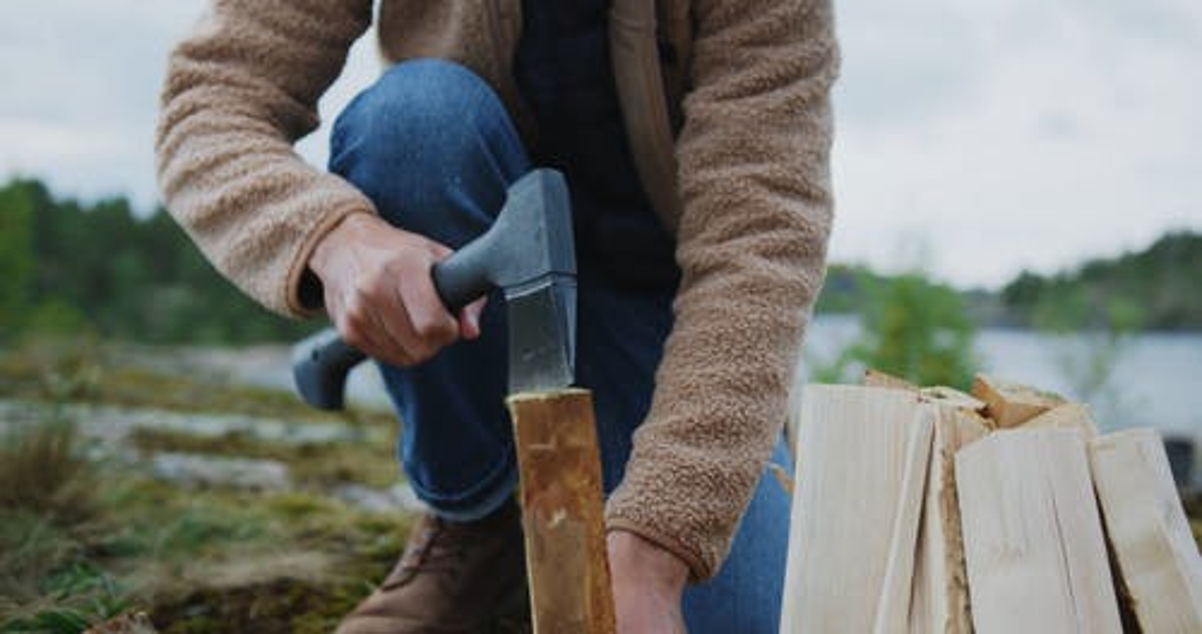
The black axe handle near (x=342, y=359) or the split log near (x=1013, y=402): which one is farther away from the camera? -> the black axe handle
Depth estimate for the axe near (x=477, y=272), please. -> 115 centimeters
From where this photo was taken, how far away is point (x=707, y=267)? -> 131 centimeters
Is point (x=772, y=198) nearer than 77 centimeters to the camera or not? Return a boolean. -> false
How far is point (x=770, y=371) from me, looking through this camera? -> 127 centimeters
Give me the range from the camera to point (x=183, y=116). -> 136 centimeters
how far is it the split log near (x=1013, y=402) to the axe near (x=477, y=272) -> 37 centimeters
